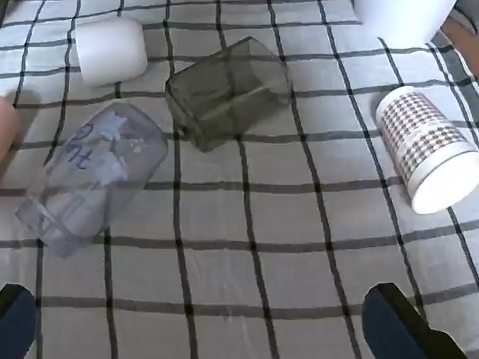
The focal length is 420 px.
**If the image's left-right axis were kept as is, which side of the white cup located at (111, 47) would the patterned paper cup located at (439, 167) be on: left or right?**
Right

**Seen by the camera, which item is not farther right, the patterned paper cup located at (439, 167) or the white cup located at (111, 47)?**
The white cup

